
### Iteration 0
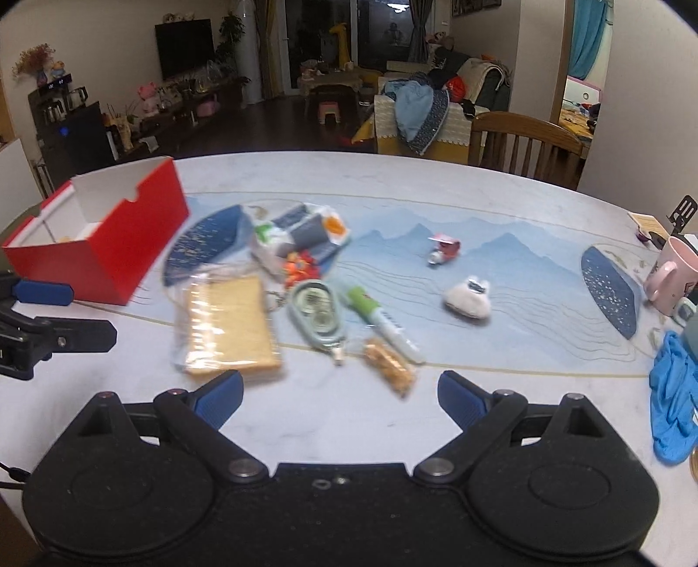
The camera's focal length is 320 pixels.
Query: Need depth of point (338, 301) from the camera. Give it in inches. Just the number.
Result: 13.6

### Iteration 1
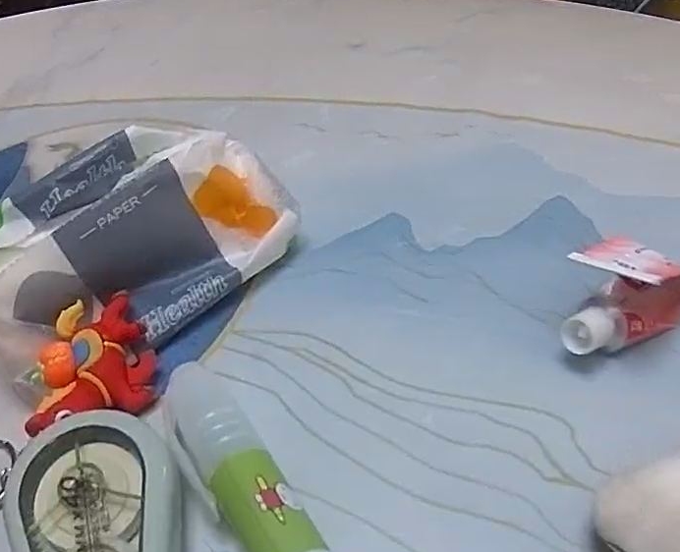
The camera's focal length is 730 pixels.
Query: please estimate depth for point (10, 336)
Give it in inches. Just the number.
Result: 9.0
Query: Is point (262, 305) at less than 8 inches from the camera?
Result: no
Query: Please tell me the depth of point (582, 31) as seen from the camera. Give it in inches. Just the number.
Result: 16.9
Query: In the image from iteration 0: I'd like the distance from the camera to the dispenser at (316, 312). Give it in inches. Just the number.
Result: 12.5

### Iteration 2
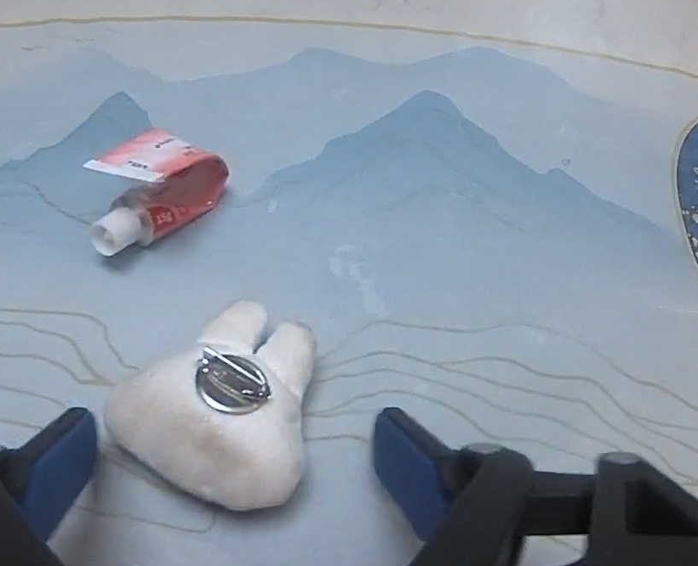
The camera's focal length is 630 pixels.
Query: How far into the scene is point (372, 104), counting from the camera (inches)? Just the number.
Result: 10.5

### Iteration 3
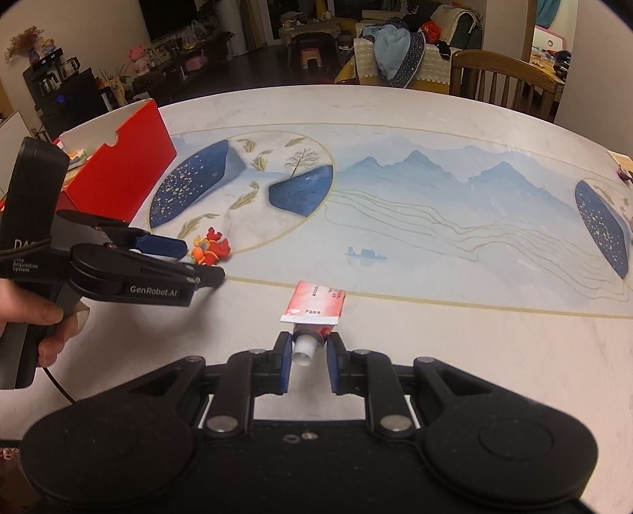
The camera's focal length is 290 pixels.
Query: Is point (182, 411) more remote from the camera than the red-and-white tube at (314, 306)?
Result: no
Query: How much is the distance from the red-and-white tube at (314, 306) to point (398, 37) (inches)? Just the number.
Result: 72.5
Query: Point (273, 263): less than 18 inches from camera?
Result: yes
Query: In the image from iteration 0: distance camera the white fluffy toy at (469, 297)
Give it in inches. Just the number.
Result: 12.3
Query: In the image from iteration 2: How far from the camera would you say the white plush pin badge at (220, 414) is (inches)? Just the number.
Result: 5.9
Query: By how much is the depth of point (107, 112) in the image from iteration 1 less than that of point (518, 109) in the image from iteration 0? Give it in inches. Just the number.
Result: 45.9
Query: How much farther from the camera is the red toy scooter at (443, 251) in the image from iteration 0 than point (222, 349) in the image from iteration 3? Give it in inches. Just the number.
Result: 6.2
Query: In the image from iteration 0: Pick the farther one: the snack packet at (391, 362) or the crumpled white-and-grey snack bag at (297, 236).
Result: crumpled white-and-grey snack bag
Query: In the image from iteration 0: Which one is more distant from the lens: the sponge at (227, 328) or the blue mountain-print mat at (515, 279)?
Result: blue mountain-print mat
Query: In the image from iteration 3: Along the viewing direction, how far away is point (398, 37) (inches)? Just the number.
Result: 49.6
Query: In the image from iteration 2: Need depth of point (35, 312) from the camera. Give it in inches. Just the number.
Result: 7.4
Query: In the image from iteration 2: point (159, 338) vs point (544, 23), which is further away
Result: point (544, 23)
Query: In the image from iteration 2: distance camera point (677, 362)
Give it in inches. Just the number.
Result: 8.3
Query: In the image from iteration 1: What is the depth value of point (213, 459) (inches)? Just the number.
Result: 7.4
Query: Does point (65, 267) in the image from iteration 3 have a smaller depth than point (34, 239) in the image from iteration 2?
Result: yes
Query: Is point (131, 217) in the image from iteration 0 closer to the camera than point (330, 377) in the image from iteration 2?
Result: no
